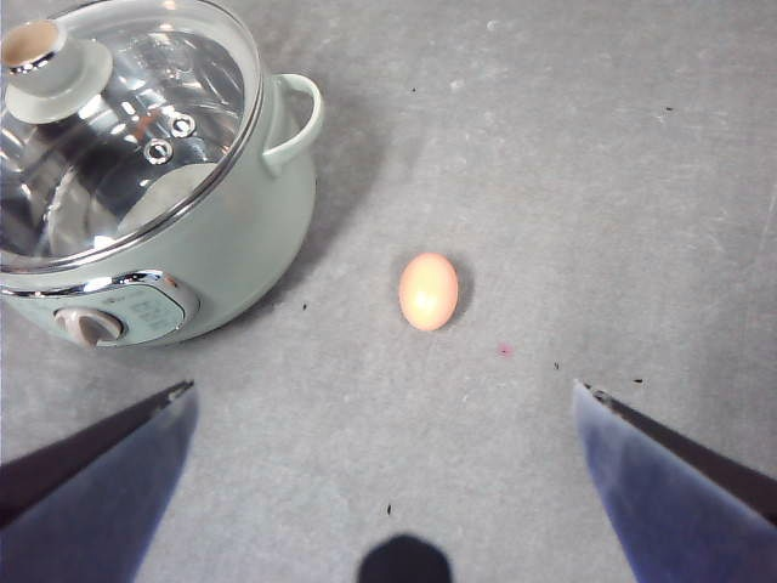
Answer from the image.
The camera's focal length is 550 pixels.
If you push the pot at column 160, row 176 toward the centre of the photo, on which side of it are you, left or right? Left
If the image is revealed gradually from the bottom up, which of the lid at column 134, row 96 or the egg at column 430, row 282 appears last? The lid
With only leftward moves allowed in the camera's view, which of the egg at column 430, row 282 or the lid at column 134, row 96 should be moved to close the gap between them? The egg
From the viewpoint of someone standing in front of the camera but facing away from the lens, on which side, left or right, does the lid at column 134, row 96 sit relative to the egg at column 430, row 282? Left
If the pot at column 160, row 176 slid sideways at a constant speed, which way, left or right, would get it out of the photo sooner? Left
